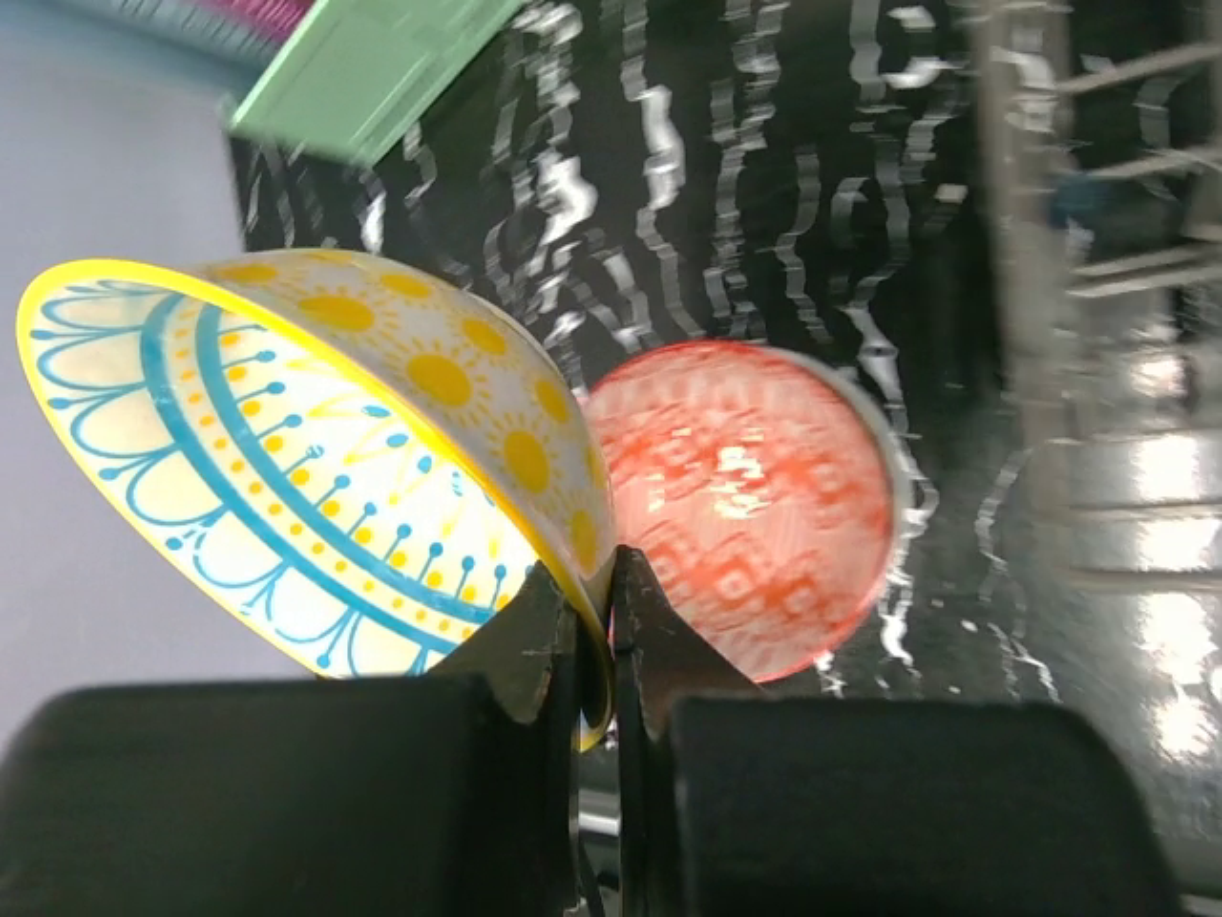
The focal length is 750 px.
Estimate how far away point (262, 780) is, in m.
0.031
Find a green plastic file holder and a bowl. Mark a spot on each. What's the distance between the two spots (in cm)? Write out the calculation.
Green plastic file holder: at (363, 65), depth: about 34.0 cm
Bowl: at (354, 453), depth: about 17.8 cm
Offset in the image plane: about 18.9 cm
Depth offset = 34.0 - 17.8 = 16.2 cm
Distance = sqrt(offset in the image plane^2 + depth offset^2) = sqrt(18.9^2 + 16.2^2) = 24.9 cm
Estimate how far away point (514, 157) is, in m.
0.372
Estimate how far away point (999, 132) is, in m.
0.278
